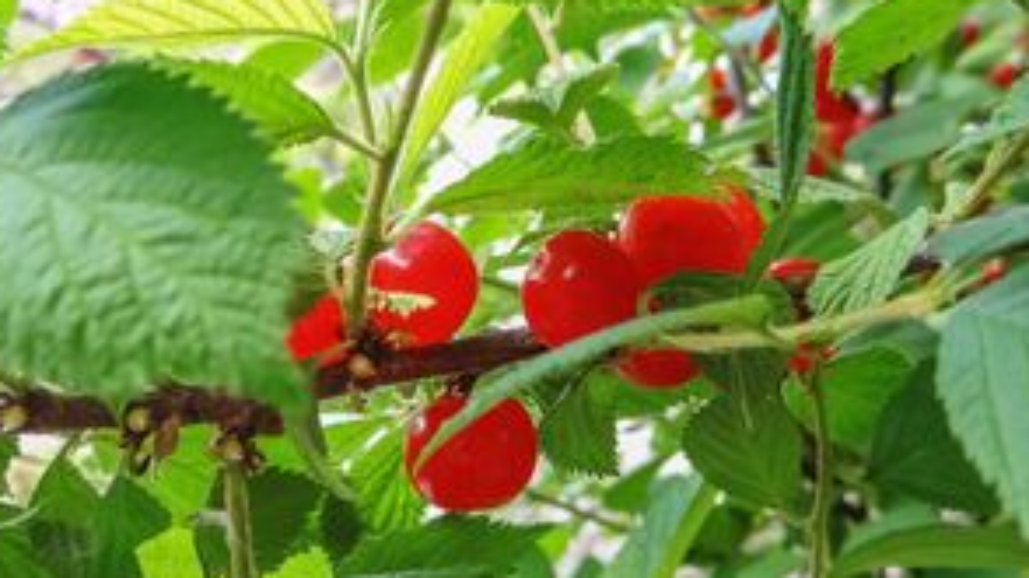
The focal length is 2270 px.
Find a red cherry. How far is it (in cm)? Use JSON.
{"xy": [684, 236], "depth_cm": 21.7}
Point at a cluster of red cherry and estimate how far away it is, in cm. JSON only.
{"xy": [554, 320], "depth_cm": 21.2}
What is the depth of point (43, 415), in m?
0.200
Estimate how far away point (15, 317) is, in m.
0.157
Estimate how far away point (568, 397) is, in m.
0.221
